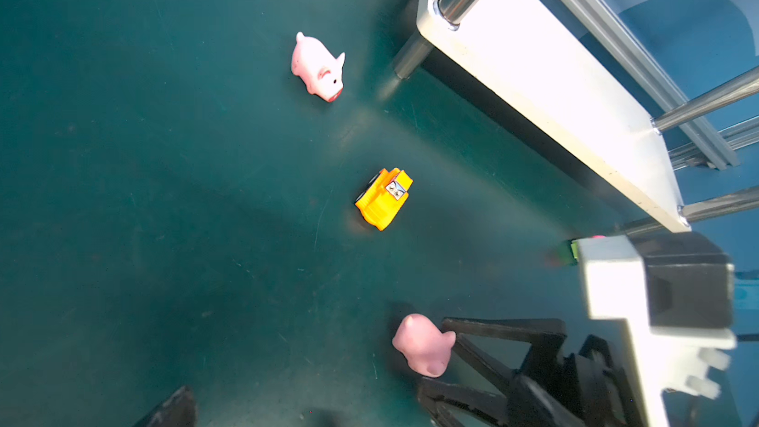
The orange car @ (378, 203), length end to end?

4.4 centimeters

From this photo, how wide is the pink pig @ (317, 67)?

4.1 centimeters

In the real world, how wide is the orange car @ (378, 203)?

2.9 centimeters

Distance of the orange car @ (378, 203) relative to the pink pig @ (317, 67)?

10.7 centimeters

